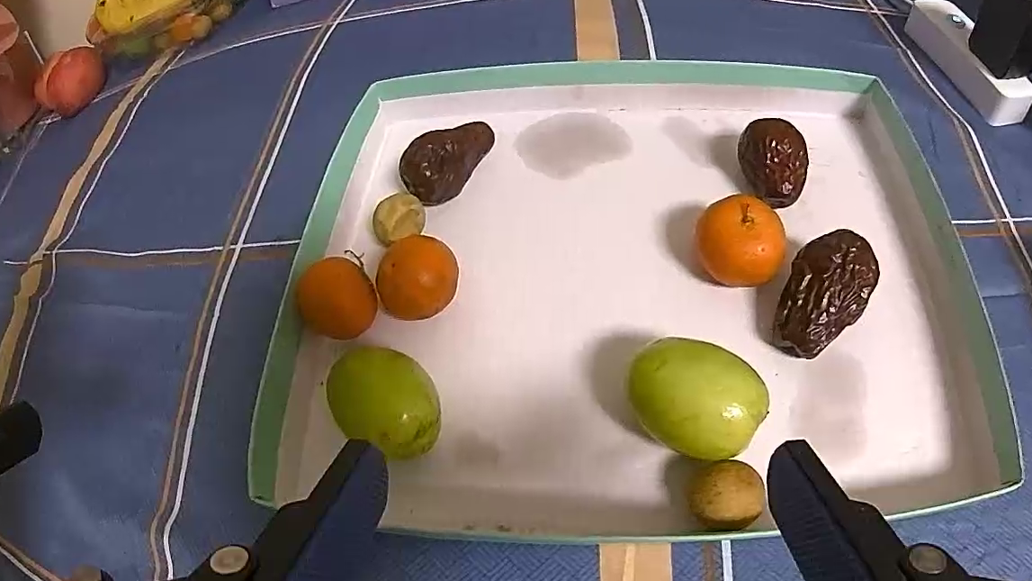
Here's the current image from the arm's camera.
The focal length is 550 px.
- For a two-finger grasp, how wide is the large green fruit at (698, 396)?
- The width across the large green fruit at (698, 396) works out to 4.9 cm.
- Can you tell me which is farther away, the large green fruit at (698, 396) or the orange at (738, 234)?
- Between the large green fruit at (698, 396) and the orange at (738, 234), the more distant from the lens is the orange.
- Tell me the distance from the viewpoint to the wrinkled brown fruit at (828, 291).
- The wrinkled brown fruit at (828, 291) lies at roughly 19.9 cm from the camera.
